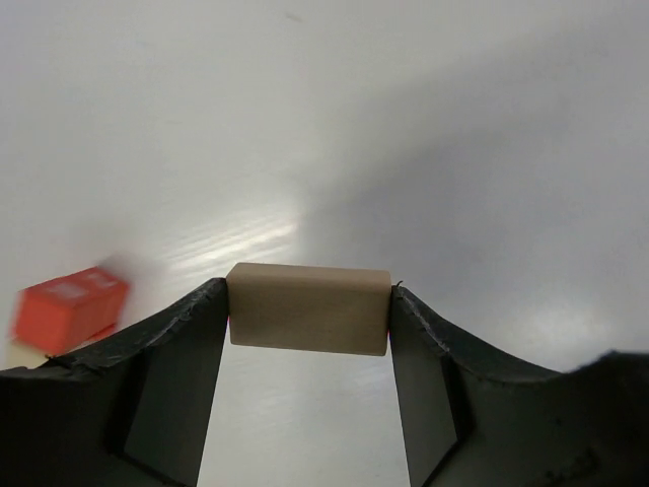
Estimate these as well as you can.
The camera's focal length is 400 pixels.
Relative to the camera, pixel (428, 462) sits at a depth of 9.0cm.
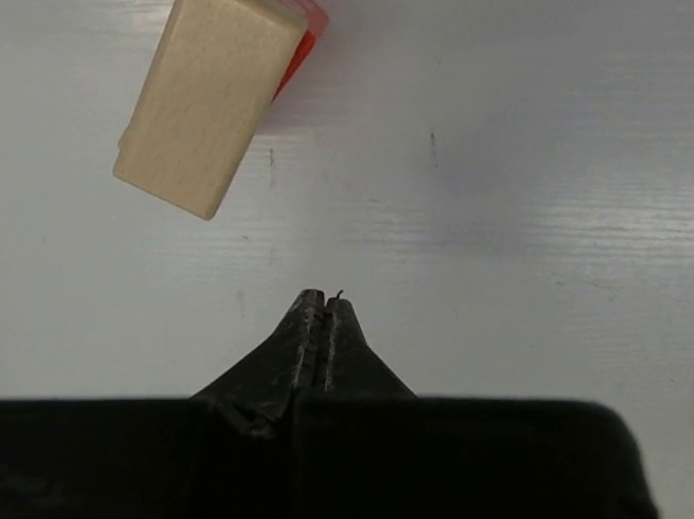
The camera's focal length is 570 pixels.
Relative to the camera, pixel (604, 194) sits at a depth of 22.8cm.
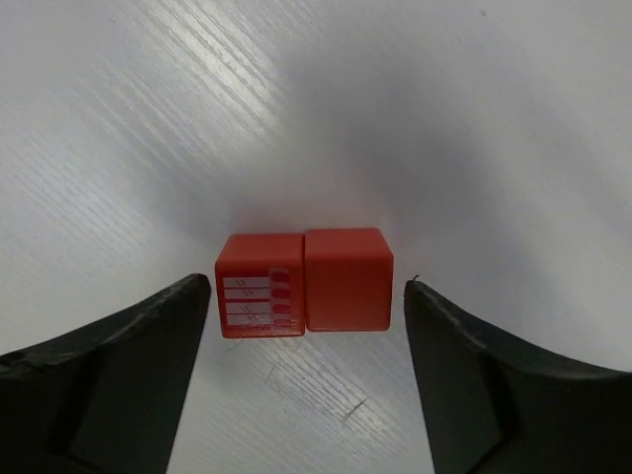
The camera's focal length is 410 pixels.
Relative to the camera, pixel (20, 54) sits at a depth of 14.2cm.
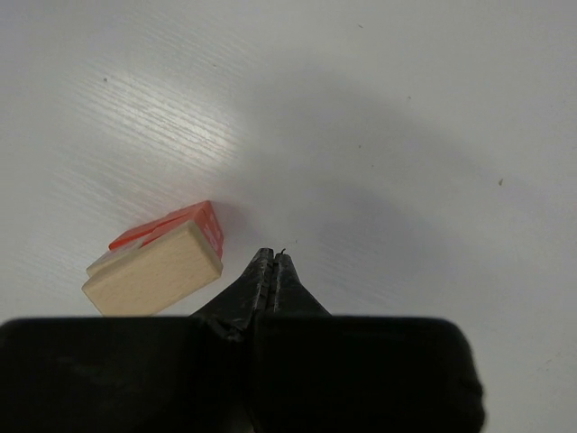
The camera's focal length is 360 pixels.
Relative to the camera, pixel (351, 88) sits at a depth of 22.7cm.
